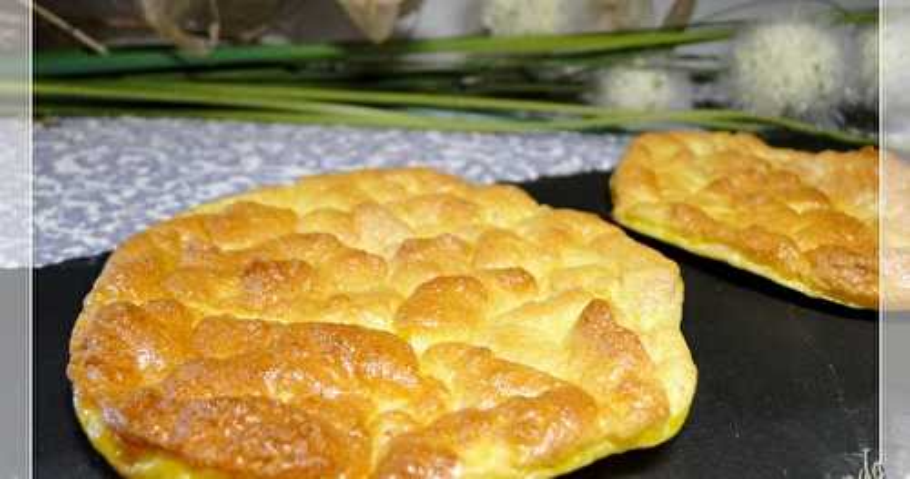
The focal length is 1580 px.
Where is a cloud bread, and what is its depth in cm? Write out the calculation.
Location: (759, 208)
Edges: (619, 168), (876, 243)
Span in pixels = sqrt((876 - 619)^2 + (243 - 168)^2) = 268 px
Real span: about 7.7 cm
Distance from the camera = focal length * real span / span in pixels = 1580 * 7.7 / 268 = 45.4 cm
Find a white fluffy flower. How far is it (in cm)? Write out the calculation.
Location: (788, 70)
Edges: (730, 68), (845, 70)
Span in pixels = sqrt((845 - 730)^2 + (70 - 68)^2) = 115 px
Real span: about 3.8 cm
Distance from the camera = focal length * real span / span in pixels = 1580 * 3.8 / 115 = 52.2 cm
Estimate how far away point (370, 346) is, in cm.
37.6
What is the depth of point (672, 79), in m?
0.560
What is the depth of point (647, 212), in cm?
45.1
